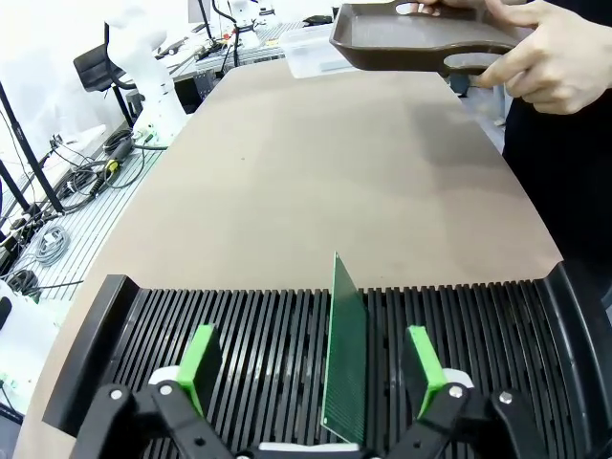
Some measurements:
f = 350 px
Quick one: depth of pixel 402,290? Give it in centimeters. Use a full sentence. Pixel 402,290 is at a depth of 31.9cm.
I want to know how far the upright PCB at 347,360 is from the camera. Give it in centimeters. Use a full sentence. The range from the camera to the upright PCB at 347,360 is 21.6cm.
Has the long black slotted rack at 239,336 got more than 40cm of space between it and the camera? no
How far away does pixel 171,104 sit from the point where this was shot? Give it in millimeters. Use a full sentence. From where the picture was taken, pixel 171,104 is about 950mm away.
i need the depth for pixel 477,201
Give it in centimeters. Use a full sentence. Pixel 477,201 appears at a camera distance of 38.9cm.
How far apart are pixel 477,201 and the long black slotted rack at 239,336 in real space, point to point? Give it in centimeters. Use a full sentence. The straight-line distance between pixel 477,201 and the long black slotted rack at 239,336 is 31.6cm.
